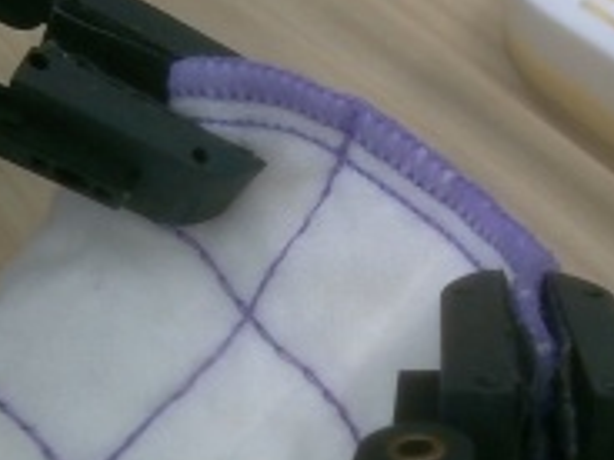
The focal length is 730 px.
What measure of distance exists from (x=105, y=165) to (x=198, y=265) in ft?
0.141

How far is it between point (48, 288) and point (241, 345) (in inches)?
2.04

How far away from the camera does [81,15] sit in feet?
0.372

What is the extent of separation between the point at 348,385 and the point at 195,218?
3.8cm

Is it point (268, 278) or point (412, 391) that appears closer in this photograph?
point (412, 391)

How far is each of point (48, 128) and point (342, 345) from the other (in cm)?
5.6

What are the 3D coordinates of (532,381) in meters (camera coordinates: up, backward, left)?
(-0.019, -0.086, -0.028)

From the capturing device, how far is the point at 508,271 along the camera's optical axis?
0.109 m

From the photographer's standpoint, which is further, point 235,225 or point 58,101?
point 235,225

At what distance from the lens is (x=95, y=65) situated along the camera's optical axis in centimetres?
11.7

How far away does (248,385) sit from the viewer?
133mm

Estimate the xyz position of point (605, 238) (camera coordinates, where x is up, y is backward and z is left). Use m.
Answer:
(-0.002, -0.150, -0.065)

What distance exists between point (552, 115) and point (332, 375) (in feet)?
0.286

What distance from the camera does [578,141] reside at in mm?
164

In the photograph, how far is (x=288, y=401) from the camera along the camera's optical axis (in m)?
0.129

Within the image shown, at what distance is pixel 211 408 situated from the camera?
5.24 inches

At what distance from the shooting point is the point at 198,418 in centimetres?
13.3

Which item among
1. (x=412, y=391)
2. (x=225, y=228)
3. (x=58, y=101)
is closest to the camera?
(x=412, y=391)

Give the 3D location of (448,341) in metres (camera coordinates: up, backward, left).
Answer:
(-0.013, -0.082, -0.016)

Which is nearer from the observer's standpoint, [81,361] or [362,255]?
[362,255]

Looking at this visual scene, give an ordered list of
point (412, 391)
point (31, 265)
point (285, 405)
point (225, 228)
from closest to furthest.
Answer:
point (412, 391) → point (285, 405) → point (225, 228) → point (31, 265)

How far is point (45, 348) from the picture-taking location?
0.157 m

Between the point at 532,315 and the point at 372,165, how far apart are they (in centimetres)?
4.7
